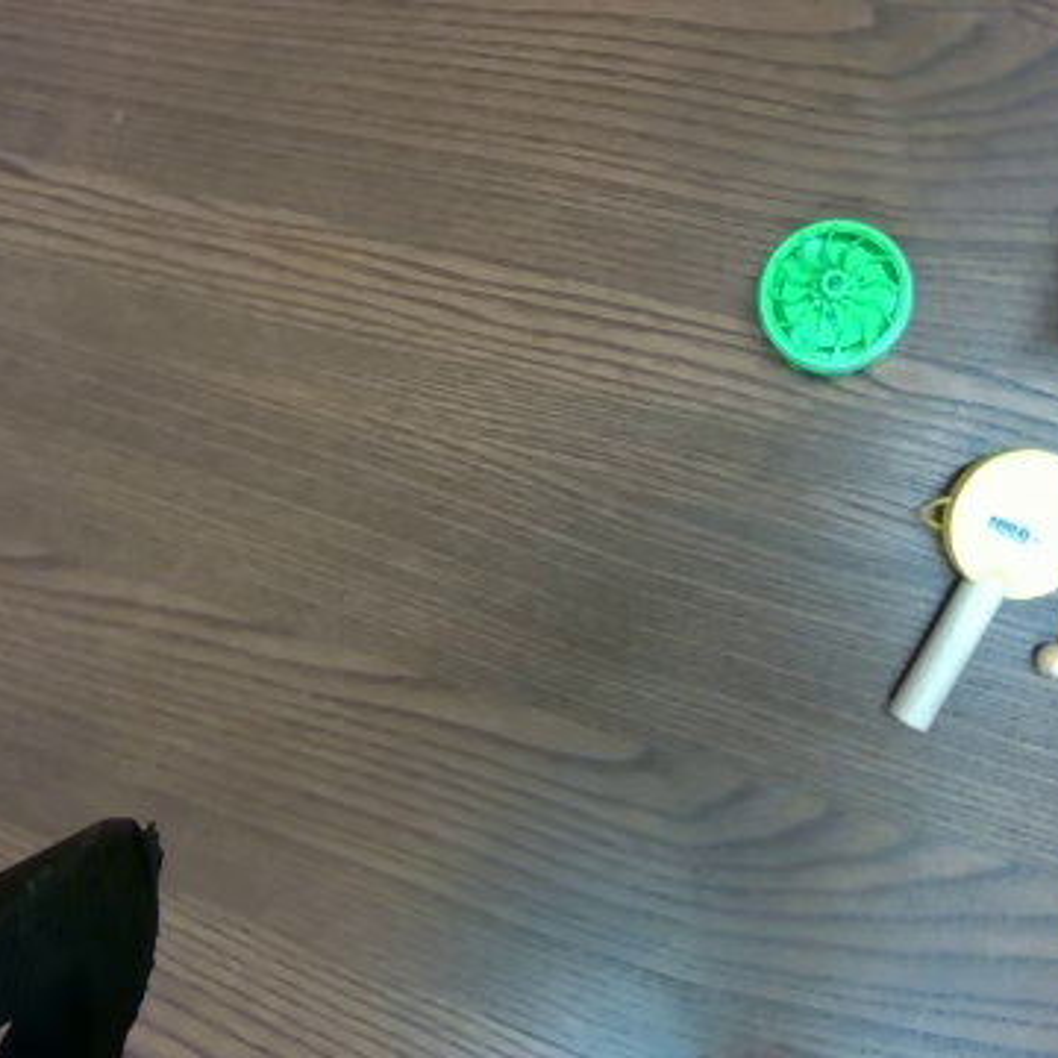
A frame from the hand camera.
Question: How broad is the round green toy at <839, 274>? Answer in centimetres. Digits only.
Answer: 5.1

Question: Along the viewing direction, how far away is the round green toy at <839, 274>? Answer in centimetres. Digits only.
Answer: 32.2

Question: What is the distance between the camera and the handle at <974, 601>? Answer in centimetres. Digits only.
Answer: 31.9

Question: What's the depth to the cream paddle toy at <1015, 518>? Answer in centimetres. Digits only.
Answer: 31.4

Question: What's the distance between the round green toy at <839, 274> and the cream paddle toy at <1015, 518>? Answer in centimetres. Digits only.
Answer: 10.0

